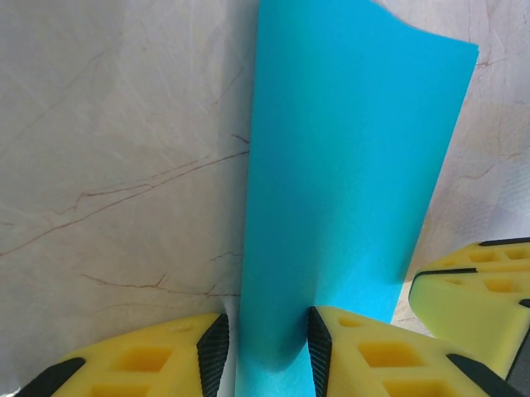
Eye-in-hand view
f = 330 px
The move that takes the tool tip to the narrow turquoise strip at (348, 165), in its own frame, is 2.4 cm to the right, 4.1 cm up and 1.7 cm forward.
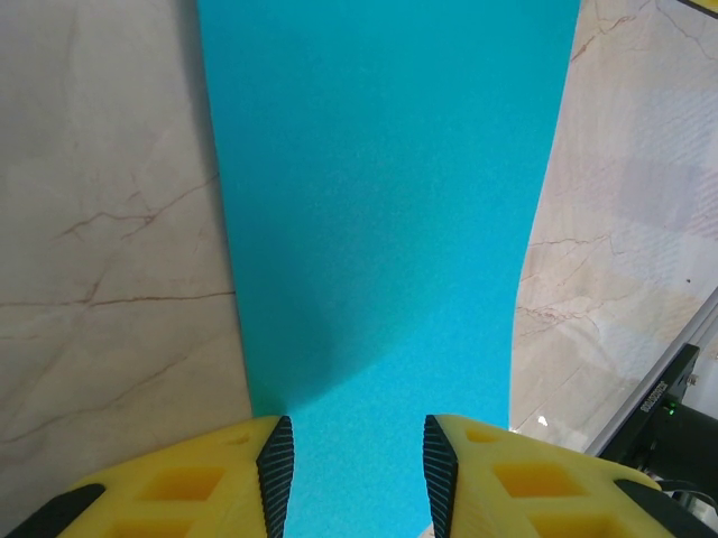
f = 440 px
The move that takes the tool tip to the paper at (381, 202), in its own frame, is 0.5 cm to the right, 4.5 cm up and 2.0 cm forward.
